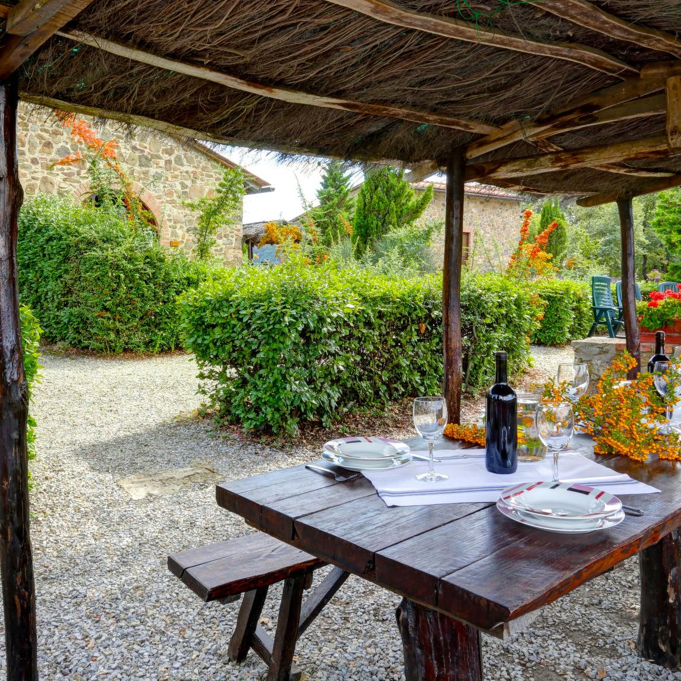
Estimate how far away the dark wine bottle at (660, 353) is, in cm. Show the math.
Endpoints: (659, 329), (658, 373)
Actual span ~ 18.7 cm
Span in the image = sqrt((659 - 658)**2 + (373 - 329)**2) = 44 px
Focal length ~ 650 px
Depth = focal length * actual span / span in the image = 650 * 18.7 / 44 = 276.2 cm
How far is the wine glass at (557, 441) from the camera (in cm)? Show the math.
Endpoints: (556, 402), (556, 481)
Actual span ~ 21.7 cm
Span in the image = 481 - 402 = 79 px
Depth = focal length * actual span / span in the image = 650 * 21.7 / 79 = 178.5 cm
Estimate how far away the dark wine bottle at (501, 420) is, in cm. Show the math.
Endpoints: (502, 350), (501, 474)
Actual span ~ 34.5 cm
Span in the image = sqrt((502 - 501)**2 + (474 - 350)**2) = 124 px
Depth = focal length * actual span / span in the image = 650 * 34.5 / 124 = 180.8 cm
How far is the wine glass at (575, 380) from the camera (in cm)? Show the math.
Endpoints: (573, 363), (574, 401)
Actual span ~ 12.7 cm
Span in the image = sqrt((574 - 573)**2 + (401 - 363)**2) = 38 px
Depth = focal length * actual span / span in the image = 650 * 12.7 / 38 = 217.2 cm
